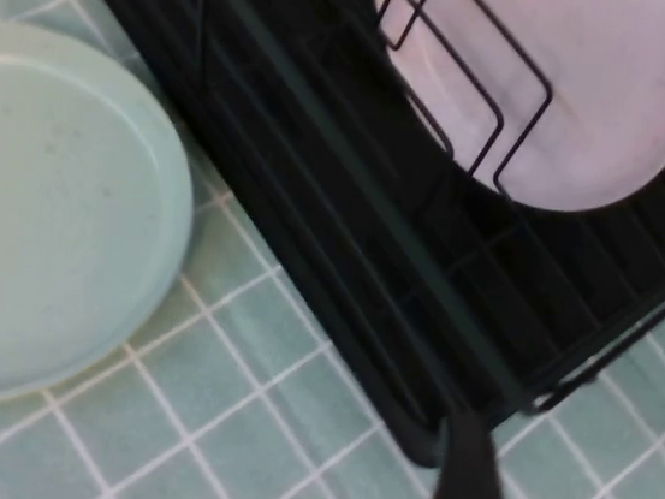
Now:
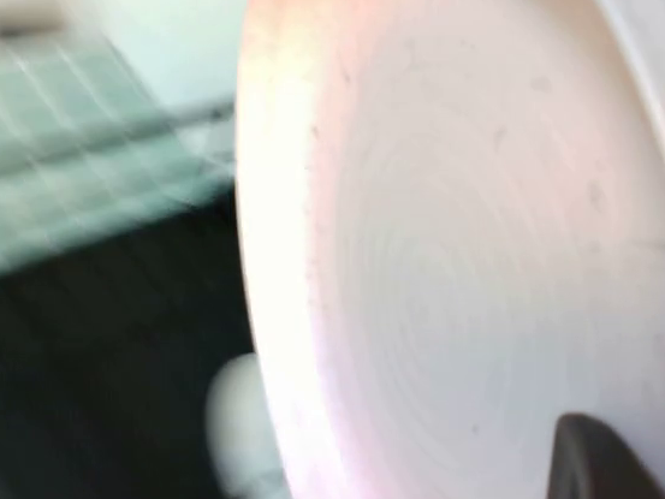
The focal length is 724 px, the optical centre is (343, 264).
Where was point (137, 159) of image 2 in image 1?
out of view
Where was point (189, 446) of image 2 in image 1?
[343, 4]
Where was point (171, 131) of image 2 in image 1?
out of view
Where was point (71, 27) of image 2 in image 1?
out of view
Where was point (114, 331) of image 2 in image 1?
out of view
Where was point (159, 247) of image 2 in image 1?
out of view
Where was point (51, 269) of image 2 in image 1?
out of view
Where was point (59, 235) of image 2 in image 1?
out of view
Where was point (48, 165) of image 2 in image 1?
out of view
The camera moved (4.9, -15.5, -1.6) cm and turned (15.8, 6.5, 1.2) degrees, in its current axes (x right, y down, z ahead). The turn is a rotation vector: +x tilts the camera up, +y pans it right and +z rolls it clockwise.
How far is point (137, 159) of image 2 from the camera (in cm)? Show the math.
Same point in image 1: out of view, so can't triangulate
Depth ≈ 63.0 cm
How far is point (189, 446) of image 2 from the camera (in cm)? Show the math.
Same point in image 1: (343, 4)
Lens distortion: small
Corrected for the turn = (343, 4) rotated by (-15.8, -6.5, -1.2) degrees = (259, 214)
Parallax in y = 214 - 446 = -232 px
Pixels from centre = 214 - 264 = -50 px
Depth = (focal length × move down - pixels from centre × move ahead) / parallax = (724 × (-15.5) - (-50) × (-1.6)) / (-232) = (-11222 - 80) / (-232) = -11302 / (-232) = 48.7 cm
